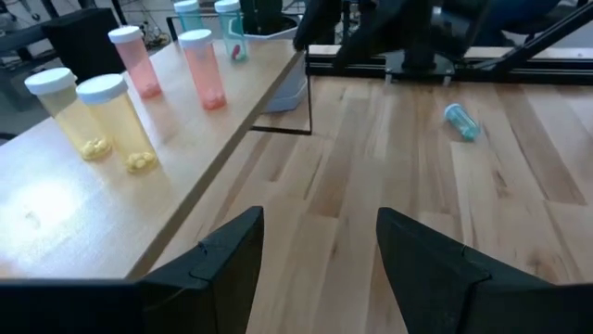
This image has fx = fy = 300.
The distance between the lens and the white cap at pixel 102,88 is 17.0 cm.
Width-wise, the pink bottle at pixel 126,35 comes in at 2.3 cm.
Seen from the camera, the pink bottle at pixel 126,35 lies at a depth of 26.0 cm.
